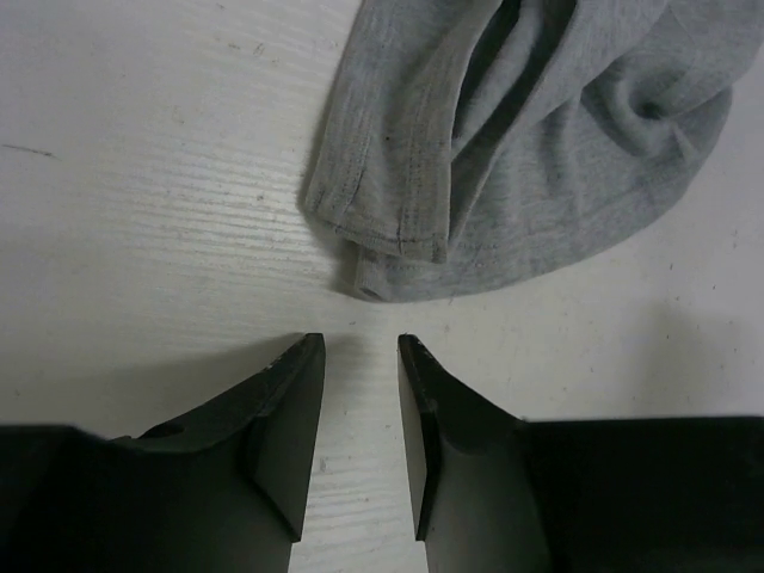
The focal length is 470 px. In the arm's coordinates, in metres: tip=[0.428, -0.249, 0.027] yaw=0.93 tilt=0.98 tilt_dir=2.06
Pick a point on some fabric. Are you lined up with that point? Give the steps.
Fabric: pixel (507, 136)
Going straight down, the gripper lands at: (343, 341)
Error right in the image ≈ 0.058 m
Error up in the image ≈ 0.073 m
Image right, in the arm's axes = (cos(yaw), sin(yaw)) = (cos(0.93), sin(0.93)) = (0.598, 0.802)
Image up, in the arm's axes = (-sin(yaw), cos(yaw)) = (-0.802, 0.598)
Move = error right * image right + error up * image up = 0.058 * (0.598, 0.802) + 0.073 * (-0.802, 0.598) = (-0.024, 0.090) m
New position = tip + move = (0.428, -0.249) + (-0.024, 0.090) = (0.404, -0.159) m
Distance to move = sqrt((-0.024)^2 + 0.090^2) = 0.093 m
Lined up (within 0.02 m)? 0.093 >= 0.02, so no
